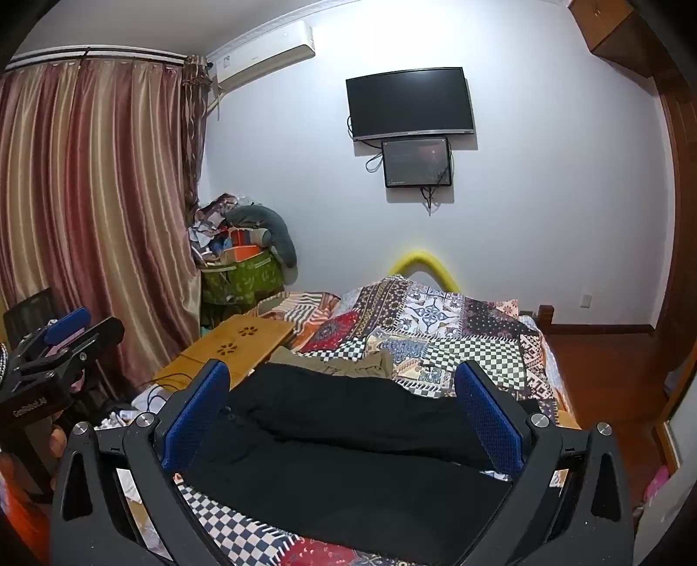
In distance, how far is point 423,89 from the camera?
1.196 metres

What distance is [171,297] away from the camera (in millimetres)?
1590

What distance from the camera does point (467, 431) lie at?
1.211ft

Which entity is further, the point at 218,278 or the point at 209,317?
the point at 209,317

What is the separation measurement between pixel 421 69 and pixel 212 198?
192.3 cm

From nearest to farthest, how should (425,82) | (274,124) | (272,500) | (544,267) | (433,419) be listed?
(272,500)
(433,419)
(425,82)
(544,267)
(274,124)

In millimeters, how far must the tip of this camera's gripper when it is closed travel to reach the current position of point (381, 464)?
317

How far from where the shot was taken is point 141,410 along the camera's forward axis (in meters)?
0.693

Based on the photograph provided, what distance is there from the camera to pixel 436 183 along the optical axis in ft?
4.580

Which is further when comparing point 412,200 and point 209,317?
point 209,317

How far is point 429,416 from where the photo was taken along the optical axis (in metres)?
0.418

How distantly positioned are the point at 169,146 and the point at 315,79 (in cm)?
119.3

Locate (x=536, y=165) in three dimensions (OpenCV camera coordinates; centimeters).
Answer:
(116.9, -74.0, 116.5)

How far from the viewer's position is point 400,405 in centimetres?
45.3

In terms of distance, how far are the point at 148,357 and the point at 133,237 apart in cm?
79.4

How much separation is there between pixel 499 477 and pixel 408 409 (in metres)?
0.214

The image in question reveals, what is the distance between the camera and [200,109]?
1.673 meters

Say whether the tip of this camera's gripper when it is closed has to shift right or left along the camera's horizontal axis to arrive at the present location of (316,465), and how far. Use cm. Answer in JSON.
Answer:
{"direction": "left", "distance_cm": 3.8}

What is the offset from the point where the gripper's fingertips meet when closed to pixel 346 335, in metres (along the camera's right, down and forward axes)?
(0.017, 0.106, 0.683)

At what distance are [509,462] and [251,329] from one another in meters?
1.064

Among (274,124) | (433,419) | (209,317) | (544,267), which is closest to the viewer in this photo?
(433,419)

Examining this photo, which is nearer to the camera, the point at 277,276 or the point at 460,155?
the point at 460,155

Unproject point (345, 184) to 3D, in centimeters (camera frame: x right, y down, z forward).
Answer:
(3.4, -68.6, 167.3)

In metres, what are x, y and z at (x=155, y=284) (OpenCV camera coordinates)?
(-1.238, -0.029, 1.490)

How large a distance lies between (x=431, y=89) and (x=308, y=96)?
83.9cm

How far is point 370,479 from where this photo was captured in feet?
1.036

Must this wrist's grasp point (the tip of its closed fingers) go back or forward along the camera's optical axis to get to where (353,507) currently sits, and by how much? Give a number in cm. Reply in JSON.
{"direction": "forward", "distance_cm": 14.2}
